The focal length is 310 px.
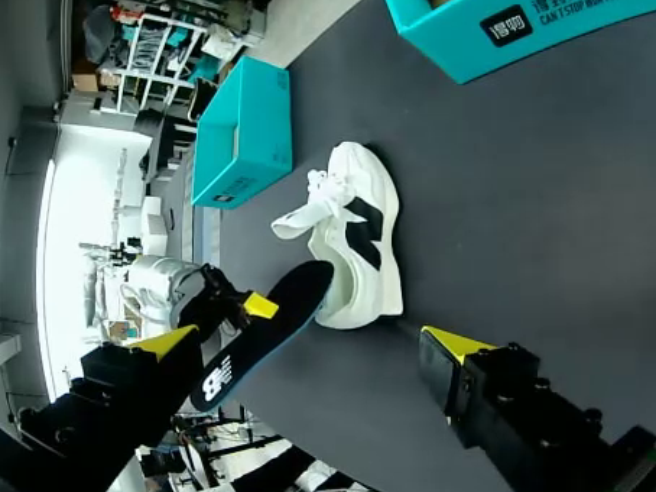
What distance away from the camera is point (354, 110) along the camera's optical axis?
20.45 inches

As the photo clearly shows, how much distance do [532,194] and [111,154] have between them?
16.749ft

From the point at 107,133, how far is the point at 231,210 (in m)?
4.460

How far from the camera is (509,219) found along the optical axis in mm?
312

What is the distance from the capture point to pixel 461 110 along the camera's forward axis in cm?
35.5

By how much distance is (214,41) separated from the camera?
2646 mm

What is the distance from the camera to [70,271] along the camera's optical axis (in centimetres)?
320.8

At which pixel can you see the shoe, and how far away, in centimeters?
(360, 246), 40.5 centimeters

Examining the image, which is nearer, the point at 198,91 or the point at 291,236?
the point at 291,236

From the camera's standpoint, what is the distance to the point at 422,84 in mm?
403

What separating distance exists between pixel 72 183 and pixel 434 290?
16.405 ft

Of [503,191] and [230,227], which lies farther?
[230,227]

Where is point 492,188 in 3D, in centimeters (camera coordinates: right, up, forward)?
(20.2, 6.6, 32.9)

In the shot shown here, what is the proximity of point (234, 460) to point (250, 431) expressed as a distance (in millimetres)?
1703

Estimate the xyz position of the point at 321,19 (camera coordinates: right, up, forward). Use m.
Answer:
(-0.027, 1.719, 1.852)

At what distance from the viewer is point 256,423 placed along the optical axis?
1.878 metres

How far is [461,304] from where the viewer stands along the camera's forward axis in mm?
359

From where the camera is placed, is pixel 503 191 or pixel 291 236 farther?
pixel 291 236
